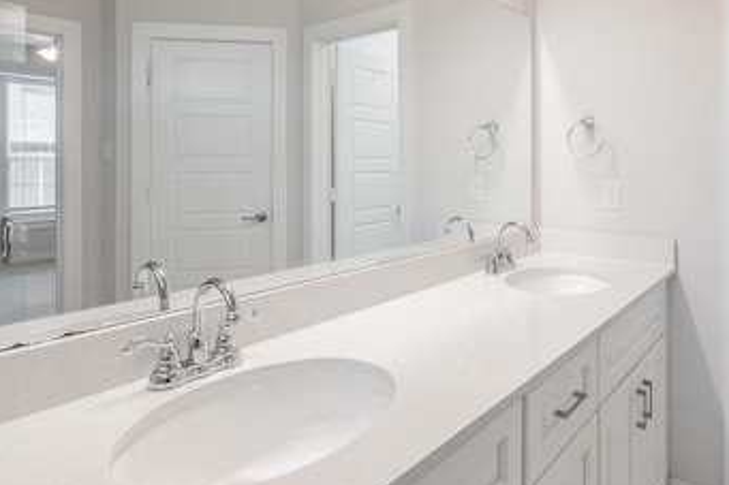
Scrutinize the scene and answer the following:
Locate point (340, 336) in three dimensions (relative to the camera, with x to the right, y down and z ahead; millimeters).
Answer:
(-31, 194, 1211)

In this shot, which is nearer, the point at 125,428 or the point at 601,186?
the point at 125,428

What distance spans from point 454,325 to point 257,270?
0.46m

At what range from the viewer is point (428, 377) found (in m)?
0.96

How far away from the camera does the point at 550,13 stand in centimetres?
187

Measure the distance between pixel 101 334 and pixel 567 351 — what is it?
83cm

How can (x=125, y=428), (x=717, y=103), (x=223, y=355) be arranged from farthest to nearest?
1. (x=717, y=103)
2. (x=223, y=355)
3. (x=125, y=428)

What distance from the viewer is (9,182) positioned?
96cm

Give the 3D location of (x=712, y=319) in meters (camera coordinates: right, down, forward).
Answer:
(1.18, 0.27, 1.60)

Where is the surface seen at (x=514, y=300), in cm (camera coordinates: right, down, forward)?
(43, 16, 144)

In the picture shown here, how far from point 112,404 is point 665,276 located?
4.96 ft

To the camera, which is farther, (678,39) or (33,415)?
(678,39)

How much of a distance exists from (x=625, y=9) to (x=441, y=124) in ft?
2.69

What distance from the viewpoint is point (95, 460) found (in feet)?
2.64

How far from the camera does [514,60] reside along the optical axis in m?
1.90

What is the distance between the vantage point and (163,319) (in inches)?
42.5

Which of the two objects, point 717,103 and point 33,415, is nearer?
point 33,415

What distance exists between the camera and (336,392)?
1085 mm

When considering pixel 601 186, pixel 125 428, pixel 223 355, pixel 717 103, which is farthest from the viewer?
pixel 601 186

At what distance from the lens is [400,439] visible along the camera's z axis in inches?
30.0

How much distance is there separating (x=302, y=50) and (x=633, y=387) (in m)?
1.28

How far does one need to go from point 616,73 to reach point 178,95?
1.46m

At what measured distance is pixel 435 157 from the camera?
5.59 feet
